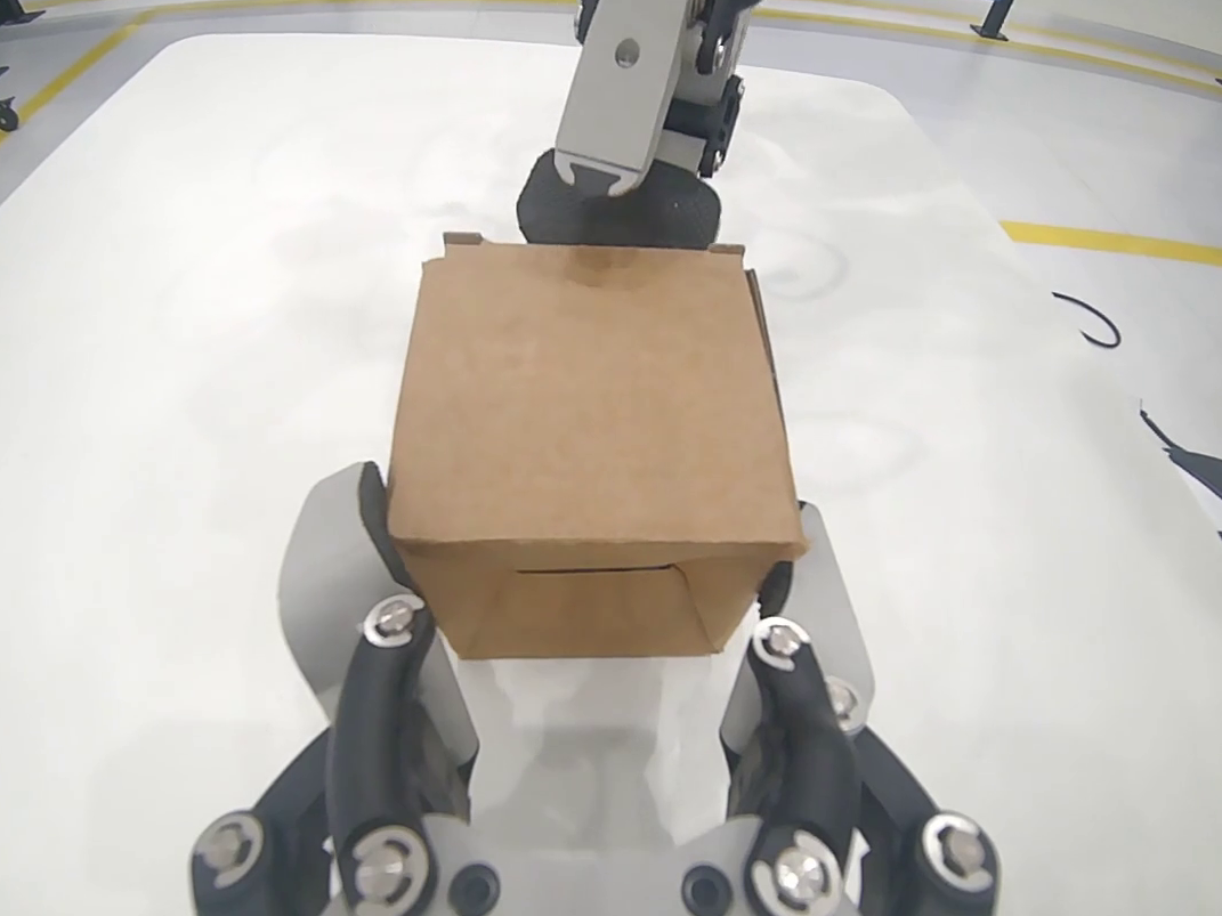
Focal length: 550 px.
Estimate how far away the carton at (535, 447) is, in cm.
11.0
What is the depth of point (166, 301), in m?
0.240
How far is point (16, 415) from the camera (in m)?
0.199
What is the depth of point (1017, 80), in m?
2.034
